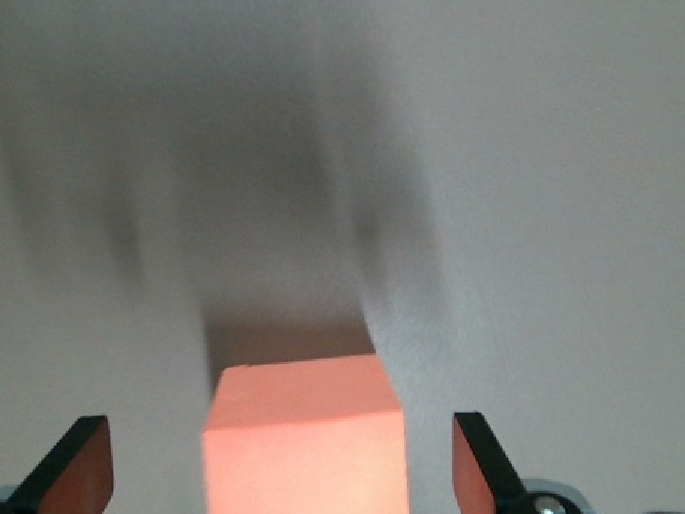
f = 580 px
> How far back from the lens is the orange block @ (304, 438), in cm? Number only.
18.1
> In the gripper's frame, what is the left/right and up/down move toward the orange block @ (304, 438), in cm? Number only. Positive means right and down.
0.5, 1.3
